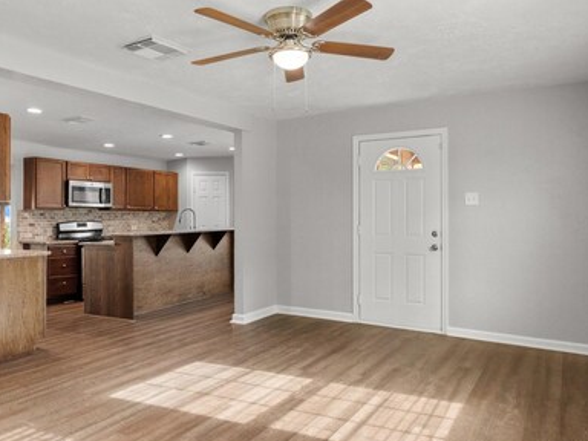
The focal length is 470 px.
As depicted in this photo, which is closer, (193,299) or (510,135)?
(510,135)

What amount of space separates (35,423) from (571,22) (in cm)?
399

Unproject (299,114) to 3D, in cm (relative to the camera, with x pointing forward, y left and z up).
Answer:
(540, -6, 121)

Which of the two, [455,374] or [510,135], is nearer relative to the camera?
[455,374]

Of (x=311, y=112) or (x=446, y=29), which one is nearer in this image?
(x=446, y=29)

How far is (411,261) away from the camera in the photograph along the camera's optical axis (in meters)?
4.88

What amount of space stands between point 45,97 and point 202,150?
3668mm

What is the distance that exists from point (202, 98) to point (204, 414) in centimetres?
301

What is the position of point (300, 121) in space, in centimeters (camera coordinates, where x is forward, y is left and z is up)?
(558, -8, 116)

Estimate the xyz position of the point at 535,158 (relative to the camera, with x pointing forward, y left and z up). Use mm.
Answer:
(4237, -2184, 560)

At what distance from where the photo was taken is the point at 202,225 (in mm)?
9326

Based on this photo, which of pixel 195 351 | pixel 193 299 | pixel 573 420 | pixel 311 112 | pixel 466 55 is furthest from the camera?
pixel 193 299

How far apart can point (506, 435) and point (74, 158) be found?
7.47m

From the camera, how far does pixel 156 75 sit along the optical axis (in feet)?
13.0

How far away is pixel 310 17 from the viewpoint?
2.74 m

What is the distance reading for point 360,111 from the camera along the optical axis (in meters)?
5.15

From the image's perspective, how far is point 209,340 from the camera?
4.54 meters

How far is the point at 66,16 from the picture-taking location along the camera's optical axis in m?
2.85

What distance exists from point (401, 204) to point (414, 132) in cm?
75

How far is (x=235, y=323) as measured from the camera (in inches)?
206

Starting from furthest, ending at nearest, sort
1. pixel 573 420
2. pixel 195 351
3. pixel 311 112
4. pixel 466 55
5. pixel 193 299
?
pixel 193 299 → pixel 311 112 → pixel 195 351 → pixel 466 55 → pixel 573 420

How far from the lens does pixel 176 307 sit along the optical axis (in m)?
6.21

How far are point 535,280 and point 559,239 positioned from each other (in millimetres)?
425
